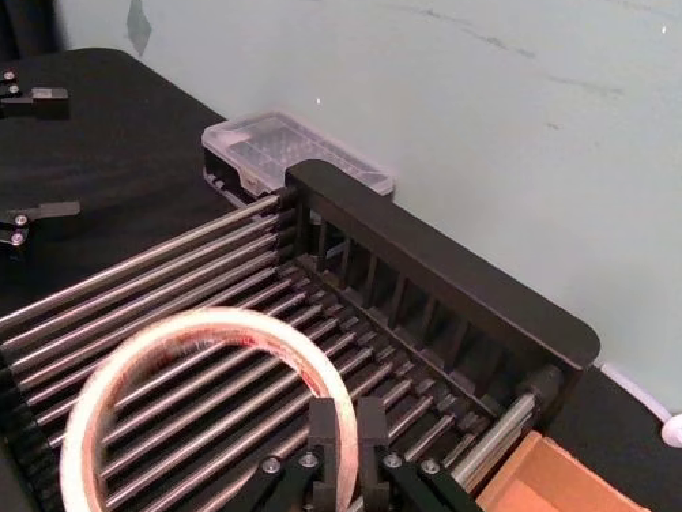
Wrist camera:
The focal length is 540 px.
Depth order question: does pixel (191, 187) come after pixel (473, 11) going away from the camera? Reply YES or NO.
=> YES
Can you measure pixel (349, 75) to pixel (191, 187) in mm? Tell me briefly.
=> Straight-line distance, pixel (349, 75) to pixel (191, 187): 174 mm.
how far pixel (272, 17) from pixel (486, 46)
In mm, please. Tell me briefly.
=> Going straight from pixel (272, 17) to pixel (486, 46) covers 221 mm.
